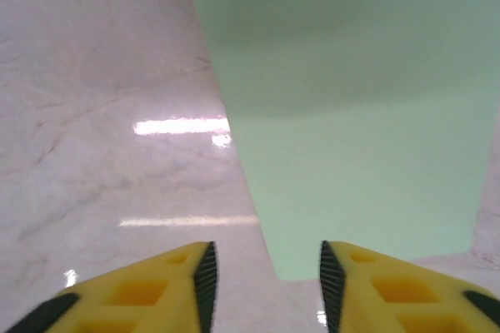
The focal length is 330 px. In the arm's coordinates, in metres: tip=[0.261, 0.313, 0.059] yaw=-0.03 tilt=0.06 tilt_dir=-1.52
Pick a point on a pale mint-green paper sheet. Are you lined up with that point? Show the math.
Pale mint-green paper sheet: pixel (360, 46)
Spot straight below the gripper: (266, 159)
Gap right in the image ≈ 0.033 m
Gap up in the image ≈ 0.047 m
Image right, in the arm's axes = (cos(yaw), sin(yaw)) = (cos(-0.03), sin(-0.03)) = (1.000, -0.030)
Image up, in the arm's axes = (-sin(yaw), cos(yaw)) = (0.030, 1.000)
Move = gap right * image right + gap up * image up = 0.033 * (1.000, -0.030) + 0.047 * (0.030, 1.000) = (0.034, 0.046) m
New position = tip + move = (0.261, 0.313) + (0.034, 0.046) = (0.295, 0.359) m
Distance to move = sqrt(0.034^2 + 0.046^2) = 0.057 m
Lined up (within 0.02 m)? 0.057 >= 0.02, so no
